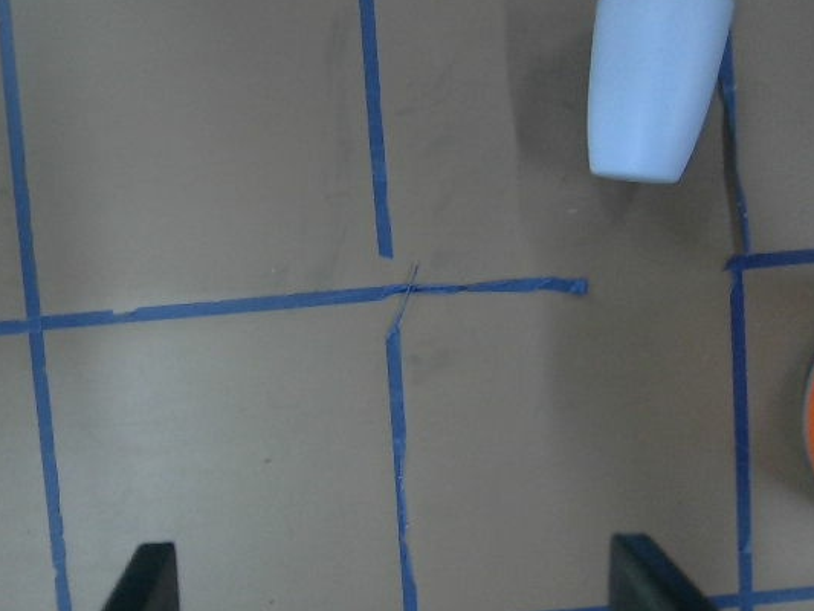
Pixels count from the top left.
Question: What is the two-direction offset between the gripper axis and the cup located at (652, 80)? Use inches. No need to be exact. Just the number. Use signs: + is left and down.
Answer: -7, -6

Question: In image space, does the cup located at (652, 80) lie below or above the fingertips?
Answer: above

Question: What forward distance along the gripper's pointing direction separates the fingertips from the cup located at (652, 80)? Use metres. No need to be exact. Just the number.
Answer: 0.28

